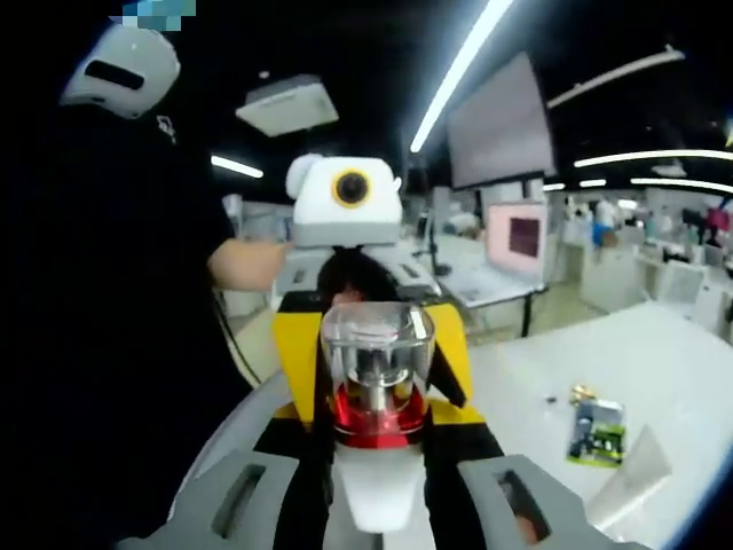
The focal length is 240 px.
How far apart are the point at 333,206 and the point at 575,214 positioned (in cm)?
474.0

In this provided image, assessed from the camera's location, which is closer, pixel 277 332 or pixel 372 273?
pixel 277 332

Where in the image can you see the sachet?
[597, 433]

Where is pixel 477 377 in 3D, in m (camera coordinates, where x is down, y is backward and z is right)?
(0.198, -0.471, 0.209)

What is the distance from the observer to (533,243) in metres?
0.59

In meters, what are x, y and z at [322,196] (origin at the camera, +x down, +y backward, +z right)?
(-0.060, -0.151, -0.039)

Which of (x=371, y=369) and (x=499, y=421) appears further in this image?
(x=499, y=421)

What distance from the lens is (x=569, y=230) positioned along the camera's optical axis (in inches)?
99.39

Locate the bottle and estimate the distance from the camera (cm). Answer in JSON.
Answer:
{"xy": [376, 390], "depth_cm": 7.4}

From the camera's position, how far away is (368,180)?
15.2cm

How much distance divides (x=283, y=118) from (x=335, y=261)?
2806 mm

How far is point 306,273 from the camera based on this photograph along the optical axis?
0.462 ft

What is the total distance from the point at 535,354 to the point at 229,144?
4071 mm

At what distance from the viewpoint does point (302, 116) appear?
6.940 feet

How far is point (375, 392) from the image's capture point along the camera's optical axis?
7.4cm

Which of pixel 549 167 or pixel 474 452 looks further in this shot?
pixel 549 167

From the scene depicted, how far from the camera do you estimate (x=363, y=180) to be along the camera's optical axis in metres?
0.15

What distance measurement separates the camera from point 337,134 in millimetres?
3135

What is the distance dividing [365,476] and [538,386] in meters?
0.46
